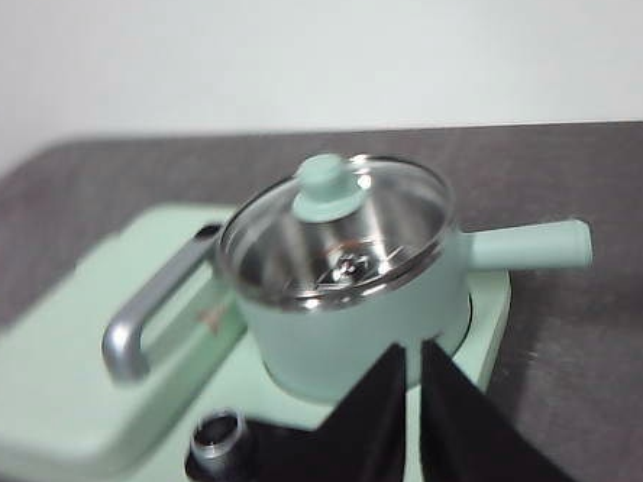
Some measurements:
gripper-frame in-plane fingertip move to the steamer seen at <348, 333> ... left 3.6 centimeters, down 13.2 centimeters
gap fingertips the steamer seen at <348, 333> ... 25.9 centimeters
